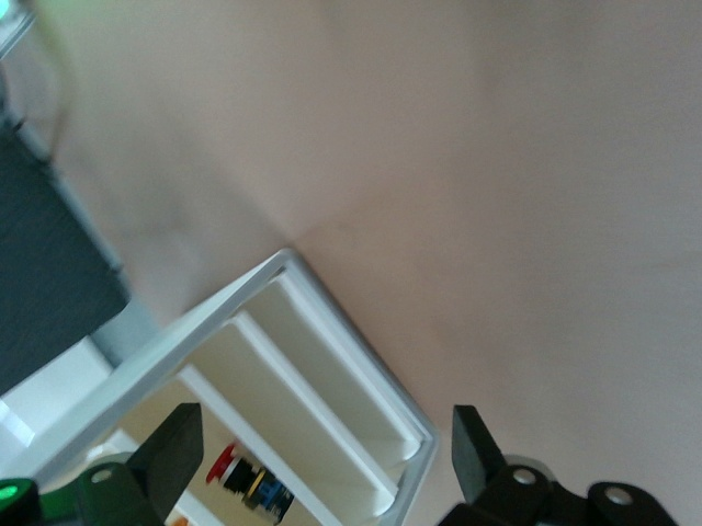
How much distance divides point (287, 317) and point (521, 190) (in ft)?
0.893

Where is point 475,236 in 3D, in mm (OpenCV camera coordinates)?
(90, -23, 316)

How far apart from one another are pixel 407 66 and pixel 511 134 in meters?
0.079

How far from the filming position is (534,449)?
41.8 cm

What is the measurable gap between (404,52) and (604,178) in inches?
5.66

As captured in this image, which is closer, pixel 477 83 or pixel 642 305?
pixel 477 83

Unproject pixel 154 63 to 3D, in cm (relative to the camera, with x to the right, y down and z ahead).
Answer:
(-18.2, -18.6, 38.3)

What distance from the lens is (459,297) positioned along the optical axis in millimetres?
357

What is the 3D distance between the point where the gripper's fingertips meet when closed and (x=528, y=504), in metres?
0.086

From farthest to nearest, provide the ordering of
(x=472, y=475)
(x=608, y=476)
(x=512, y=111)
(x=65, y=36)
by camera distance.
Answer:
1. (x=65, y=36)
2. (x=608, y=476)
3. (x=512, y=111)
4. (x=472, y=475)

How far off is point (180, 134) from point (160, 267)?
0.253 metres

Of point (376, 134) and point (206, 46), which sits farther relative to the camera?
point (206, 46)

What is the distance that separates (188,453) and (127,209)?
1.666 feet

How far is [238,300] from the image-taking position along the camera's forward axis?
383 millimetres

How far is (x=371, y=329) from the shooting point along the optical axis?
0.443 meters

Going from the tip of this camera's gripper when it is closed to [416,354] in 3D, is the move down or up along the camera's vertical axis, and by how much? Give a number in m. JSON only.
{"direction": "down", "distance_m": 0.025}

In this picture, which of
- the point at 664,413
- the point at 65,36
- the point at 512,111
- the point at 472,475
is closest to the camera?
the point at 472,475

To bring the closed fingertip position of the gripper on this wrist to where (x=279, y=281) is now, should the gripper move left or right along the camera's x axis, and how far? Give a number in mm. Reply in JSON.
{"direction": "left", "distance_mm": 65}

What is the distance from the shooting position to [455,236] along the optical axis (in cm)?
32.4

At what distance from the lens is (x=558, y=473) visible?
0.420 meters

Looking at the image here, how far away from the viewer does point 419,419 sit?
0.482m

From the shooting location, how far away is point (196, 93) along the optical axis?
1.240 ft

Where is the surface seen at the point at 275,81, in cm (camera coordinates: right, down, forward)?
(-6.1, -14.4, 32.8)

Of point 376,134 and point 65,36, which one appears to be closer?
point 376,134

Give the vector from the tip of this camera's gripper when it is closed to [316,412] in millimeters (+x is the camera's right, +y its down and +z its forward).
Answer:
(-26, 76, 241)

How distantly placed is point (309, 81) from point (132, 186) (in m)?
0.324

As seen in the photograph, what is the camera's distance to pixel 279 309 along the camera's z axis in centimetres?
45.0
